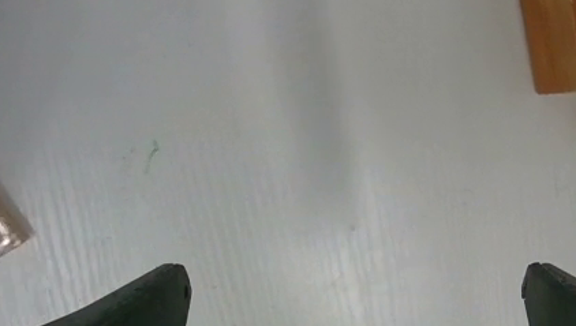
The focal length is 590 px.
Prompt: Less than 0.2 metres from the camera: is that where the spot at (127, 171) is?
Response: No.

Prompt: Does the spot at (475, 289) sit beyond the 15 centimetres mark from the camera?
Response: Yes.

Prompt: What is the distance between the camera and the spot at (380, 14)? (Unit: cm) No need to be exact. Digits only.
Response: 29

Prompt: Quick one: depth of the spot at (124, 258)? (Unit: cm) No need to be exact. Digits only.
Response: 30

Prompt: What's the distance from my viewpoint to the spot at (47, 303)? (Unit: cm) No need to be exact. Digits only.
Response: 30

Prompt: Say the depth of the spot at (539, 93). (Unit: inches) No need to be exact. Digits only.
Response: 12

